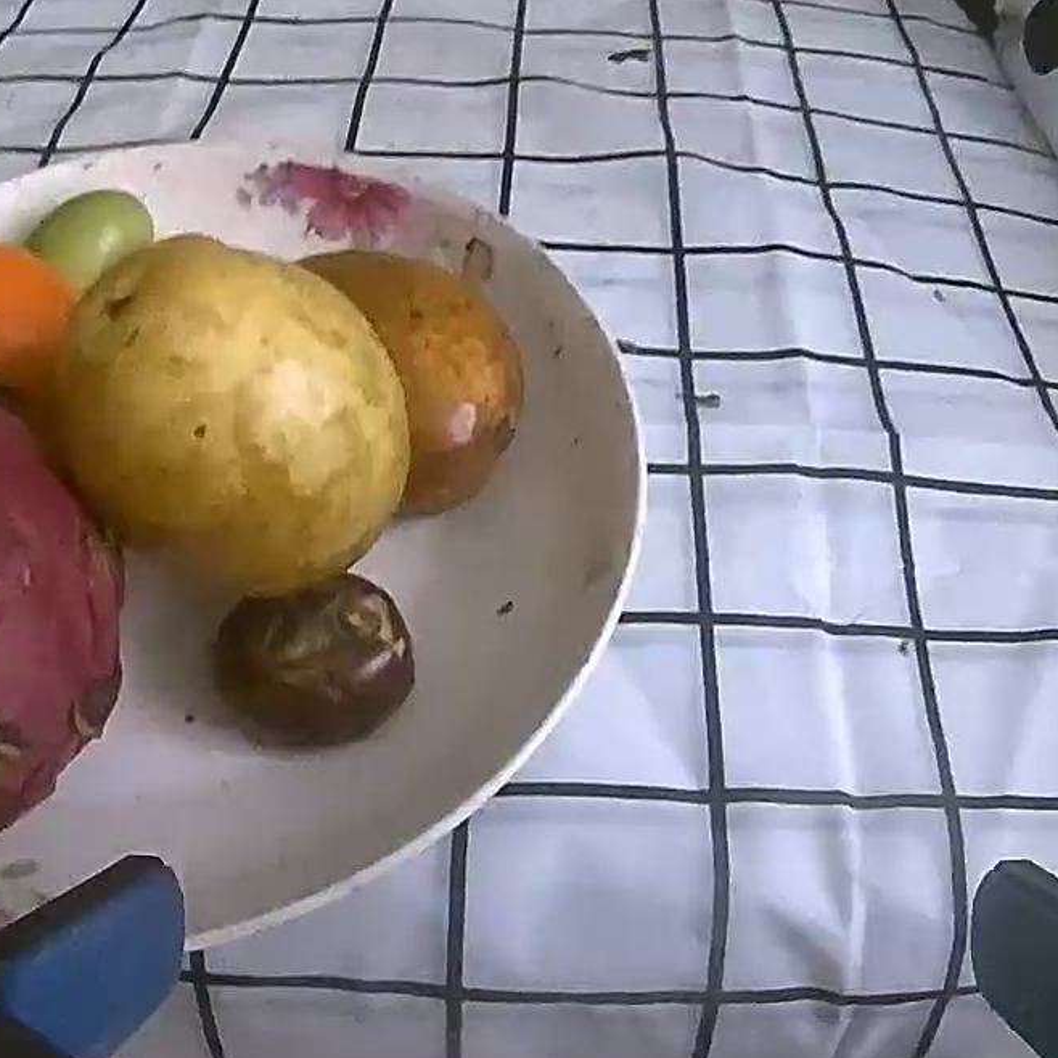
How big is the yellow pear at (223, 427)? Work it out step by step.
Actual size ~ 4.9 cm
Opposite edges: (153, 549), (313, 274)
Size in pixels = sqrt((313 - 153)**2 + (549 - 274)**2) = 318 px
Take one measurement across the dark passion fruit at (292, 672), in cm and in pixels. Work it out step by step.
Actual size ~ 3.5 cm
Opposite edges: (221, 692), (412, 640)
Size in pixels = sqrt((412 - 221)**2 + (692 - 640)**2) = 198 px
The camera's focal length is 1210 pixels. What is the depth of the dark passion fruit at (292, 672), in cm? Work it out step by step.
Depth = focal length * actual size / size in pixels = 1210 * 3.5 / 198 = 21.4 cm
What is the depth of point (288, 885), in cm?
17.4
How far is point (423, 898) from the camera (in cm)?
20.4
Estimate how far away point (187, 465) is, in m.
0.169
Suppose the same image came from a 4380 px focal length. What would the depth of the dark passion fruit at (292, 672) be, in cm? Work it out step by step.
Depth = focal length * actual size / size in pixels = 4380 * 3.5 / 198 = 77.4 cm
